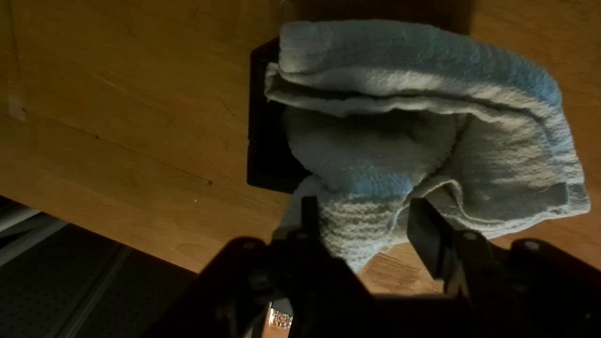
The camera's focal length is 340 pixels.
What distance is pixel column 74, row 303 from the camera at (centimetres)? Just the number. 84
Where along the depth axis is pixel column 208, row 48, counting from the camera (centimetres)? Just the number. 31
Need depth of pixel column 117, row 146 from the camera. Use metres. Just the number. 0.39
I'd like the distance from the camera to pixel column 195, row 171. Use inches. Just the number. 15
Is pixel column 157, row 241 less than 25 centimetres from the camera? Nope
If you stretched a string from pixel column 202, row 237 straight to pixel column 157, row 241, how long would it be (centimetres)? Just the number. 7
